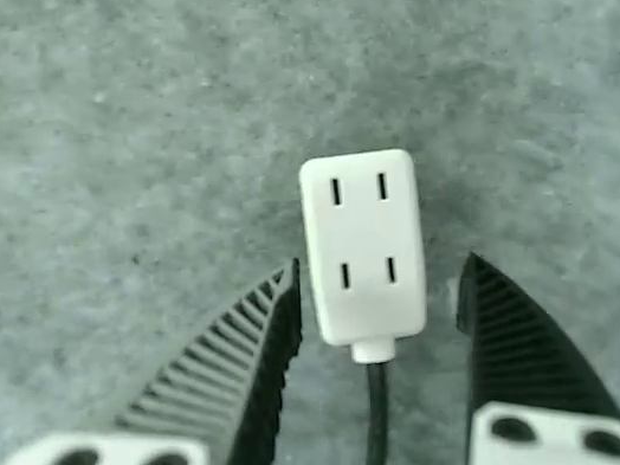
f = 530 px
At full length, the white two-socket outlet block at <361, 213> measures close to 0.055 metres.
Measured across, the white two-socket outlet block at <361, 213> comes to 0.029 metres.
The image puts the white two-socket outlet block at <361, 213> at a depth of 0.136 metres.
